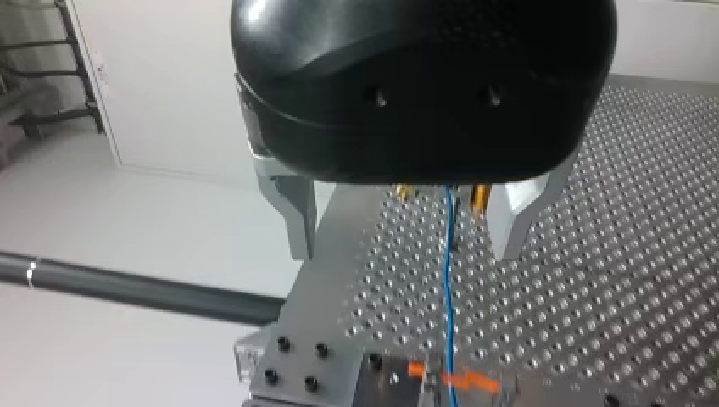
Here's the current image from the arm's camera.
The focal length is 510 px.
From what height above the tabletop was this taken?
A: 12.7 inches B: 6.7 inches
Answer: A: 12.7 inches
